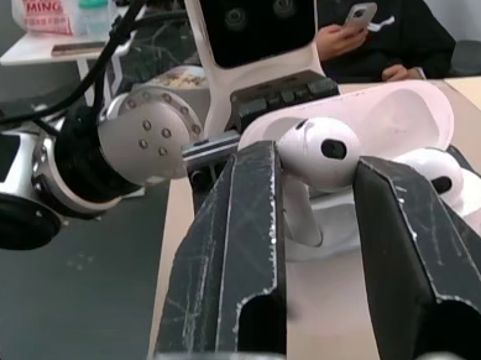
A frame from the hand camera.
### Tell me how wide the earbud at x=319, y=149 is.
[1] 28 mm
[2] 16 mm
2

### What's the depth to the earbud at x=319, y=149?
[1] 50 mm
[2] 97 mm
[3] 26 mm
2

